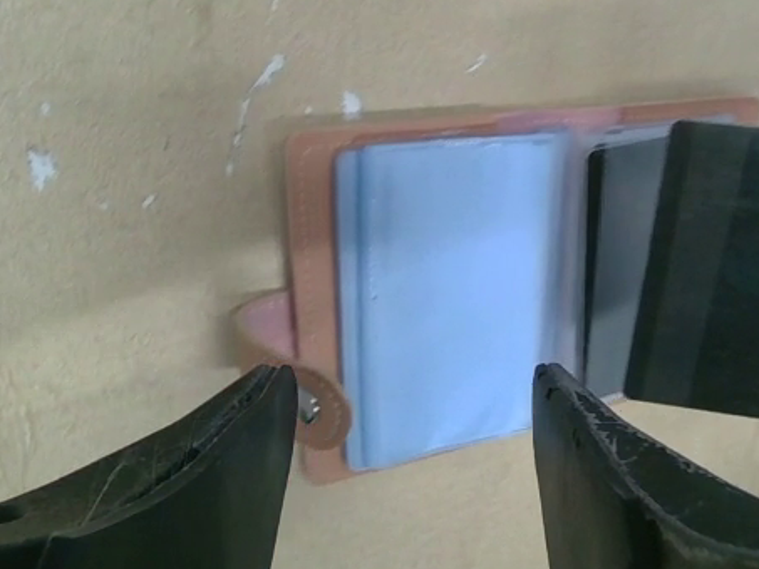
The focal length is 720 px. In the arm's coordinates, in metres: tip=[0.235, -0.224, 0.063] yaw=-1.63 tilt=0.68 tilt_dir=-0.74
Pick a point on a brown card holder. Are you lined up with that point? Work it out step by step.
Brown card holder: at (283, 320)
Where the gripper would land, going straight down: (329, 297)
Gap right in the image ~ -0.012 m
Gap up in the image ~ -0.005 m
Image right, in the arm's axes = (cos(yaw), sin(yaw)) = (cos(-1.63), sin(-1.63)) = (-0.059, -0.998)
Image up, in the arm's axes = (-sin(yaw), cos(yaw)) = (0.998, -0.059)
Move = gap right * image right + gap up * image up = -0.012 * (-0.059, -0.998) + (-0.005) * (0.998, -0.059) = (-0.004, 0.012) m
Target = tip + move = (0.235, -0.224) + (-0.004, 0.012) = (0.231, -0.212) m
Distance to move = sqrt((-0.004)**2 + 0.012**2) = 0.013 m
Lined up (within 0.02 m)? 0.013 < 0.02, so yes
